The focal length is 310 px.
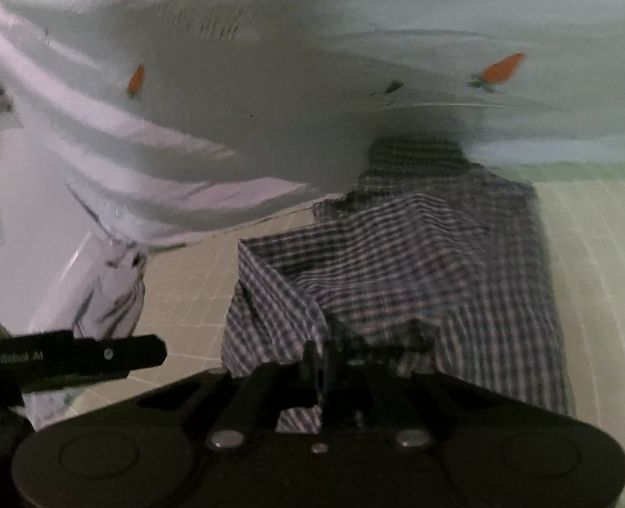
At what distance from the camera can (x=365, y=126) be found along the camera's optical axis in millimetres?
347

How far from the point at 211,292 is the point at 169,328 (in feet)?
0.274

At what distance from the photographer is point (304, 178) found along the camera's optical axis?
435mm

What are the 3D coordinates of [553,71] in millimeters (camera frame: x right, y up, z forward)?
(235, 186, 204)

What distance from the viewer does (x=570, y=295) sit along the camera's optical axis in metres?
0.207

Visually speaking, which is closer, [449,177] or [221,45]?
[221,45]

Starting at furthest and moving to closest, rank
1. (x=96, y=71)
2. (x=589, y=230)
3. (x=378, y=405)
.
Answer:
1. (x=96, y=71)
2. (x=589, y=230)
3. (x=378, y=405)

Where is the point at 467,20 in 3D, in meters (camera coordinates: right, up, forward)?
(0.131, 0.206, 0.194)

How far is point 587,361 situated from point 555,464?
0.696ft

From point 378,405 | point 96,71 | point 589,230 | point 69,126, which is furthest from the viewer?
point 69,126

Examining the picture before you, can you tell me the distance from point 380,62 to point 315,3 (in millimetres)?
85

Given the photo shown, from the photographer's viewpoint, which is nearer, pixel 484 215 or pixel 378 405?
pixel 378 405

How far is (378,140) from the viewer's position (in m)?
0.363

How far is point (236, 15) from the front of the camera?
0.783ft

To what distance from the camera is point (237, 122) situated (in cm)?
36.7

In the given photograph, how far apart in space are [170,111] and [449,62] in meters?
0.340

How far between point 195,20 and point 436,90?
0.267 metres

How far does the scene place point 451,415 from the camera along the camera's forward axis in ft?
0.199

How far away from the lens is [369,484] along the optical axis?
0.135ft

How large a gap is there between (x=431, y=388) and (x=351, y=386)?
24mm

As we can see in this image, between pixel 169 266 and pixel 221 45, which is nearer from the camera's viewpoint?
pixel 221 45

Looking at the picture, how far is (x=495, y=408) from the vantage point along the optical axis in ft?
0.195

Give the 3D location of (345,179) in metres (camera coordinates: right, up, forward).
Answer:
(0.045, 0.103, 0.428)
